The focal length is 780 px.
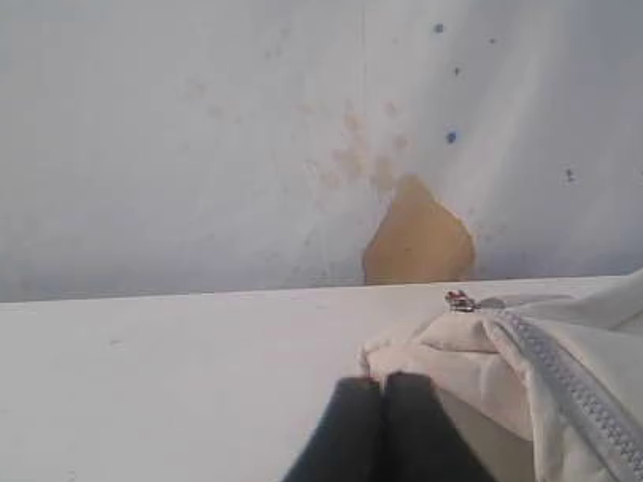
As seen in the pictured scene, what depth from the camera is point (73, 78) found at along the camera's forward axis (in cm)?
73.7

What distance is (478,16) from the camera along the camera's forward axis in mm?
684

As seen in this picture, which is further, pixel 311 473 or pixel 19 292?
pixel 19 292

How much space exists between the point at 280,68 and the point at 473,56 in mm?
177

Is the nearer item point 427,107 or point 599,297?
point 599,297

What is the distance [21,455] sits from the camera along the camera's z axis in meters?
0.54

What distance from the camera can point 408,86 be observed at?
71.4cm

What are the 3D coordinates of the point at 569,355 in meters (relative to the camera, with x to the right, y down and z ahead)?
(0.097, 0.045, 0.304)

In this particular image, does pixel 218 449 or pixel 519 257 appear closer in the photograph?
pixel 218 449

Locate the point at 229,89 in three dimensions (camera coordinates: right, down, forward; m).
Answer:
(-0.085, -0.141, 0.729)

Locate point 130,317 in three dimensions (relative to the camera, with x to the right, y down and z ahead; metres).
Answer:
(-0.174, 0.070, 0.733)

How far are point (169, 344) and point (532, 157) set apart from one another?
0.37 meters

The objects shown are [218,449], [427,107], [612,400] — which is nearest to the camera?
[612,400]

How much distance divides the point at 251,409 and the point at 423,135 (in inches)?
12.24

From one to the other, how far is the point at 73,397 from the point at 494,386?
395 millimetres

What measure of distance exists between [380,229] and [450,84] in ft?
0.52

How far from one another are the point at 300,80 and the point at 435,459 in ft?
2.15

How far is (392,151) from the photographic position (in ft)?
2.42

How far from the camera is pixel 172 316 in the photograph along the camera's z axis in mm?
730

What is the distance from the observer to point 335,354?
2.073 ft

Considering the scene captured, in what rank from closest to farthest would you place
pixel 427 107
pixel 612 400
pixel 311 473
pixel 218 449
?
pixel 311 473
pixel 612 400
pixel 218 449
pixel 427 107

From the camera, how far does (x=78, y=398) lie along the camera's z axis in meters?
0.60

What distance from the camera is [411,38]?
696 millimetres
